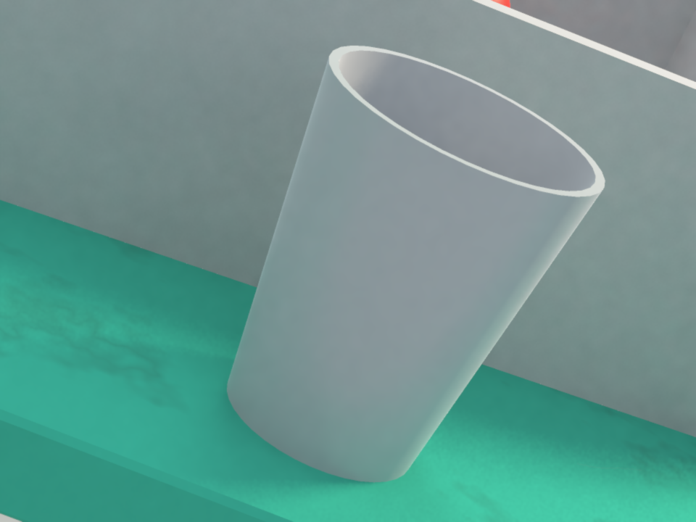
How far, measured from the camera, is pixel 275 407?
23.33 inches

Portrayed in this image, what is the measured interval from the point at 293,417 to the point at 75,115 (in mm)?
138

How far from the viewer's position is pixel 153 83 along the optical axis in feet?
2.166

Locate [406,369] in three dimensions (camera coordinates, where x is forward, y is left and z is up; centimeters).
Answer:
(57.9, -1.7, -3.1)

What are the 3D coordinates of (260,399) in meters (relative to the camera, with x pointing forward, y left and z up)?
(0.596, 0.026, -0.040)

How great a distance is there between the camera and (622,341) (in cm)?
72.5

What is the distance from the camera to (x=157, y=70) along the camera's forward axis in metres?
0.658

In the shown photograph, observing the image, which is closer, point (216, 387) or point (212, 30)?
point (216, 387)

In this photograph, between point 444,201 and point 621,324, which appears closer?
point 444,201

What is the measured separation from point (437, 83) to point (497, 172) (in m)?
0.033

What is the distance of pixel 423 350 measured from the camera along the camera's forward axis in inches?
22.68

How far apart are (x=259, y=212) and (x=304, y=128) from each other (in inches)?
1.30

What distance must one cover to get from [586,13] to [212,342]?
40.1cm

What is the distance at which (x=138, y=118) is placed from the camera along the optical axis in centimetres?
66.5

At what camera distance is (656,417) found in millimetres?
741

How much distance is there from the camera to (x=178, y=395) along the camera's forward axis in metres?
0.599
